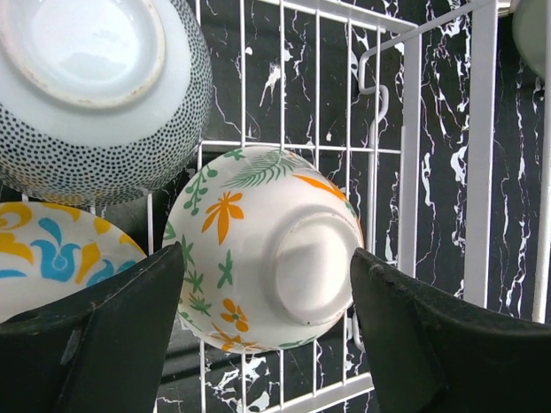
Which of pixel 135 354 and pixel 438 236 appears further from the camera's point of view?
pixel 438 236

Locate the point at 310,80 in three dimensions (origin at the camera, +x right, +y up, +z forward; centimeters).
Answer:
(2.7, 9.9, 27.2)

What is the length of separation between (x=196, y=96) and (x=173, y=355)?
0.565ft

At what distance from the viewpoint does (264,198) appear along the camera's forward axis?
0.514 feet

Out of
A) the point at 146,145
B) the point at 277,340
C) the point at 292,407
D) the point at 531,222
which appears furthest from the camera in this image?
the point at 531,222

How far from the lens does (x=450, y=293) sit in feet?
1.218

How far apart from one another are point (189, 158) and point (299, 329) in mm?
98

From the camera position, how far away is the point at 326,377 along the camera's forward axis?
294mm

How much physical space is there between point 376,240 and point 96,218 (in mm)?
232

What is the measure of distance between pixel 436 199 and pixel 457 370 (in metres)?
0.318

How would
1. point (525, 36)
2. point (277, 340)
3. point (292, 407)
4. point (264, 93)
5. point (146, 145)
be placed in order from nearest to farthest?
point (146, 145), point (277, 340), point (292, 407), point (264, 93), point (525, 36)

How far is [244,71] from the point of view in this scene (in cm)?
24.0

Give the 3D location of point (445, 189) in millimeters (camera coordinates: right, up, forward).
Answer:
(174, 17, 358)

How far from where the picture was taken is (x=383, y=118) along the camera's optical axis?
311 mm

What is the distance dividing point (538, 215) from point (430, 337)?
1.607 ft

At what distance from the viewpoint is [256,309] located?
6.01 inches

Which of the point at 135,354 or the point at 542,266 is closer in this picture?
the point at 135,354

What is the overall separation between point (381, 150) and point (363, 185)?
0.118 feet

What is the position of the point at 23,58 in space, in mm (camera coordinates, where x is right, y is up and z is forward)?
(-76, 45, 102)

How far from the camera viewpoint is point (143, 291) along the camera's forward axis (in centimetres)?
10.3

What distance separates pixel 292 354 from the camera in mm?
275

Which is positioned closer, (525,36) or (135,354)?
(135,354)

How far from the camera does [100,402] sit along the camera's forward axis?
0.078 m
